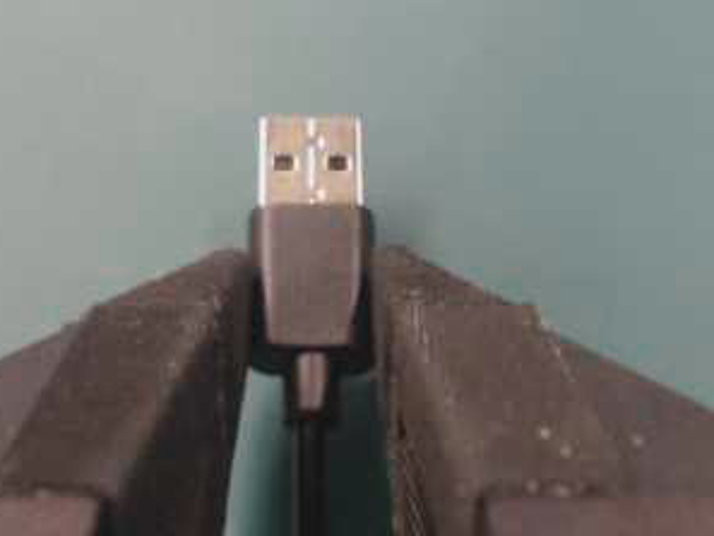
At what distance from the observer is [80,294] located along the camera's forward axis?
176 millimetres

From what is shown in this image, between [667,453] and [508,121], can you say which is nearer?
[667,453]

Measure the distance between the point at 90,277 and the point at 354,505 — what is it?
40 millimetres

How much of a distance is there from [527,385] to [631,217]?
0.078 metres

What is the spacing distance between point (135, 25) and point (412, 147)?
3.9 cm

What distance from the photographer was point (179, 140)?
0.188m

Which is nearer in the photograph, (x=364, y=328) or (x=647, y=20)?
(x=364, y=328)

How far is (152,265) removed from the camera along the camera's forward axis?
0.585ft

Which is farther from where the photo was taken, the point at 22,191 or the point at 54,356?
the point at 22,191

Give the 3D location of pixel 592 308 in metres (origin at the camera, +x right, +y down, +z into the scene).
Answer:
(0.027, 0.005, 0.177)

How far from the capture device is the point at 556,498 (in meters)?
0.089

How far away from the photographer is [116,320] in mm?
125

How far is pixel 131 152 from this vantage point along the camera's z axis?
0.187m

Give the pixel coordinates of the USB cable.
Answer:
(313, 231)

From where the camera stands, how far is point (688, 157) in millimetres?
188

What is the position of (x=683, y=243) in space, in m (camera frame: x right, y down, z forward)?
(0.038, -0.003, 0.182)

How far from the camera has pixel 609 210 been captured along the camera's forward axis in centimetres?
18.4

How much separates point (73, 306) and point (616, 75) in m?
0.072
